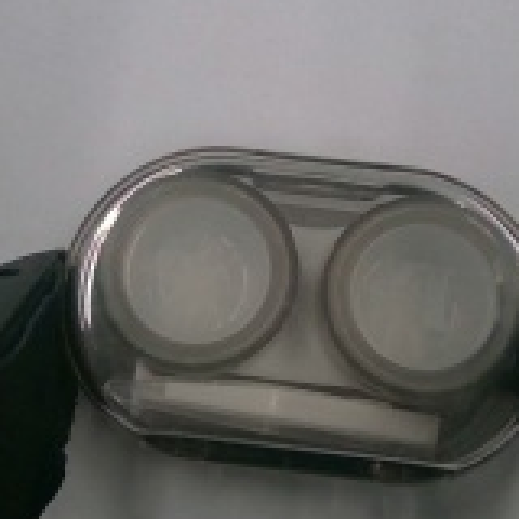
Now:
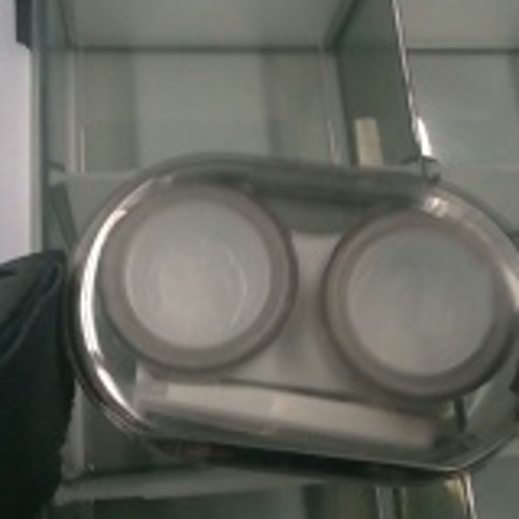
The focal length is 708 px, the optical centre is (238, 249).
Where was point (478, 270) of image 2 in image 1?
moved
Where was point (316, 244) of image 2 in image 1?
moved
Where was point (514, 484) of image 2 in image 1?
out of view
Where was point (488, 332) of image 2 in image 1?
moved
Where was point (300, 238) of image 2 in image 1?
moved
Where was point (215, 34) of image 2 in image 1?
out of view
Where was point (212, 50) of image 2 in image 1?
out of view
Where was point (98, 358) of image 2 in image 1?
moved
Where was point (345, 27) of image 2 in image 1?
out of view
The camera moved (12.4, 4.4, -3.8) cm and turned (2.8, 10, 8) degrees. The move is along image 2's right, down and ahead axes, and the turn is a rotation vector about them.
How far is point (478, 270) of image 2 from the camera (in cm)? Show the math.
Match in image 1: it moved, so can't triangulate
Depth ≈ 8.8 cm
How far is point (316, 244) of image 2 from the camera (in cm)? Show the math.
Match in image 1: it moved, so can't triangulate
Depth ≈ 8.9 cm
